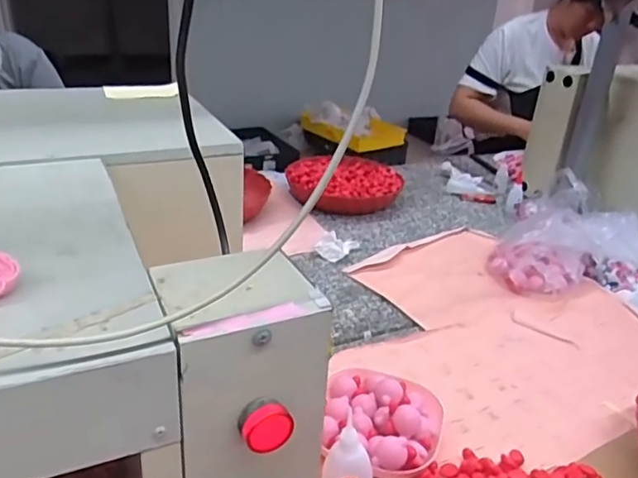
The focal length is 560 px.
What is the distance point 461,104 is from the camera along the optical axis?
1.79m

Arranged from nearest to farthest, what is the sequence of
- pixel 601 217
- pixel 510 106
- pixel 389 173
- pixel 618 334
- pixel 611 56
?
pixel 618 334 < pixel 601 217 < pixel 611 56 < pixel 389 173 < pixel 510 106

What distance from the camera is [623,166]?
1.18 metres

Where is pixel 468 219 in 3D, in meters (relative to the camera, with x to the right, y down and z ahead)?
(0.317, -0.041, 1.186)

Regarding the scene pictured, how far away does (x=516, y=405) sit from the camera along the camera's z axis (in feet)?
2.15

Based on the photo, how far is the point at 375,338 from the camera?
77.0cm

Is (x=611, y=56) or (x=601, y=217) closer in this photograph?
(x=601, y=217)

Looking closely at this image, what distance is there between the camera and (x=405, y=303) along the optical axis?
858mm

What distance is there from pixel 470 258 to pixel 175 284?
747 millimetres

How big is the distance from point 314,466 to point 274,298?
0.12 m

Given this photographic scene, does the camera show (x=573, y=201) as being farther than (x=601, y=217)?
Yes

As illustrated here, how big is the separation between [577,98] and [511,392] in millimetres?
730

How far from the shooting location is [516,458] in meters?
0.58

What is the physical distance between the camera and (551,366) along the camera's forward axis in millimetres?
738

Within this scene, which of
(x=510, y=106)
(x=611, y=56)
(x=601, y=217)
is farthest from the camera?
(x=510, y=106)

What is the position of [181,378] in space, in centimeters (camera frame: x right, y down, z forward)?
(-6.8, 6.9, 27.5)

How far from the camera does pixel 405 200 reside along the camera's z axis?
1246 millimetres

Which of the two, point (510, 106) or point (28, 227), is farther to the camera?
point (510, 106)

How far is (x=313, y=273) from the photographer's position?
35.82 inches

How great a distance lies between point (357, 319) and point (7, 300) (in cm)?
56.1

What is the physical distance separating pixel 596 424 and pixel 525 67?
1.35m

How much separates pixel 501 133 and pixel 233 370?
71.06 inches

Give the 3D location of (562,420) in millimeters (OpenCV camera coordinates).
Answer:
(277, 207, 640)
